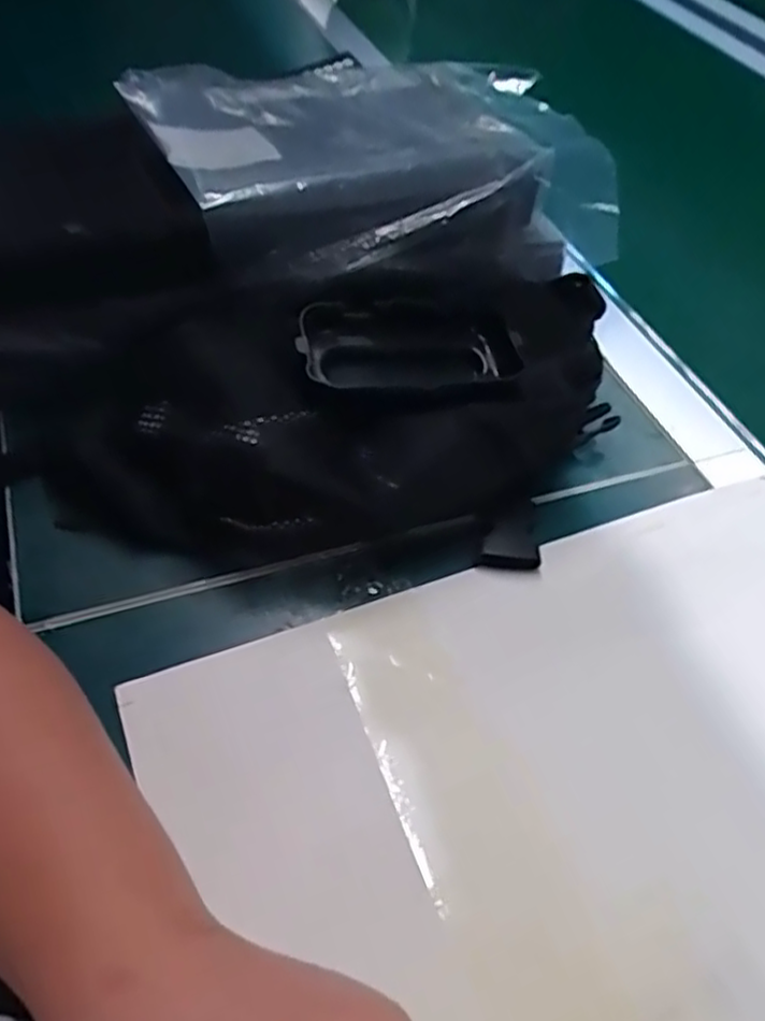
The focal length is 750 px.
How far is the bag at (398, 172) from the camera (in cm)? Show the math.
Endpoints: (168, 159), (615, 163)
Actual size ~ 26.6 cm
Apparent size = sqrt((615 - 168)**2 + (163 - 159)**2) = 447 px
Distance = focal length * actual size / apparent size = 750 * 26.6 / 447 = 44.6 cm
